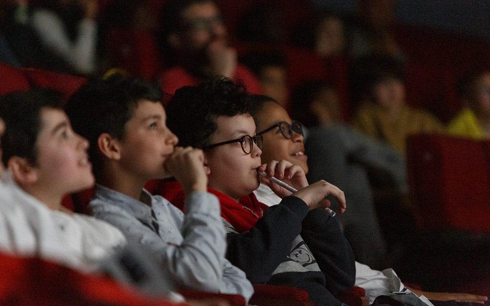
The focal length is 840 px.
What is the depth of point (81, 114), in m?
1.442
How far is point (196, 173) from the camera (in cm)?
144.4
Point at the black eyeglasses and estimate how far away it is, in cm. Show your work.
Location: (243, 142)
Endpoints: (202, 148), (261, 142)
Apparent span = √((261 - 202)² + (148 - 142)²) = 59 px
True span ≈ 11.3 cm
Distance = focal length · true span / apparent span = 840 · 11.3 / 59 = 160.9 cm
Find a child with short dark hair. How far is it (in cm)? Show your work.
Location: (147, 159)
Endpoints: (90, 81), (246, 299)
Apparent span = √((246 - 90)² + (299 - 81)²) = 268 px
True span ≈ 46.3 cm
Distance = focal length · true span / apparent span = 840 · 46.3 / 268 = 145.1 cm
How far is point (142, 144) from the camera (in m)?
1.457
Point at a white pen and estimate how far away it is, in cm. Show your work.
Location: (291, 189)
Endpoints: (258, 171), (336, 213)
Apparent span = √((336 - 258)² + (213 - 171)²) = 89 px
True span ≈ 17.7 cm
Distance = focal length · true span / apparent span = 840 · 17.7 / 89 = 167.1 cm
